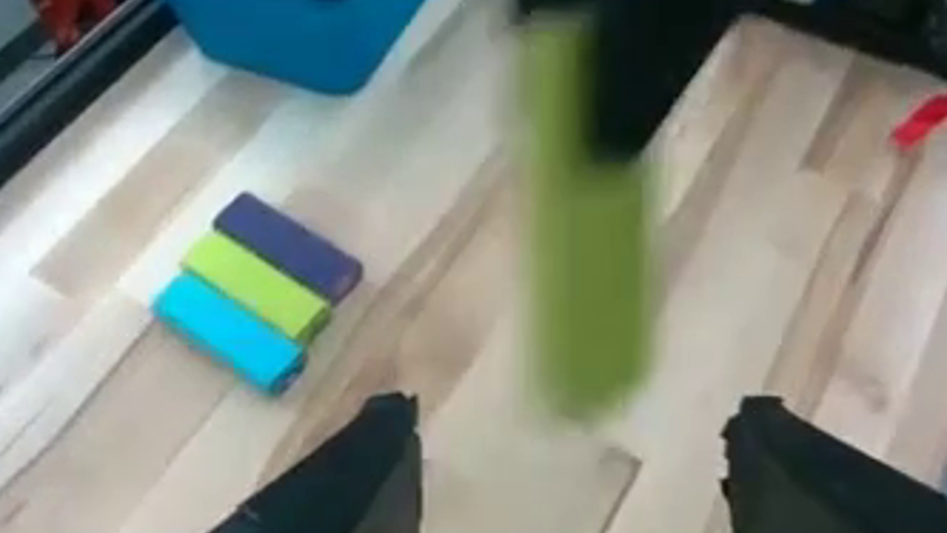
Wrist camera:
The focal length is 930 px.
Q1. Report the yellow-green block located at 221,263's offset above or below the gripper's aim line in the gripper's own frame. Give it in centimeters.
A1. down by 9.0

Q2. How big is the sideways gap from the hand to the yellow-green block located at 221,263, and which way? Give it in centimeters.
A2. left by 14.1

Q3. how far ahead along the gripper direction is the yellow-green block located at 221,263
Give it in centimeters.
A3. 31.8

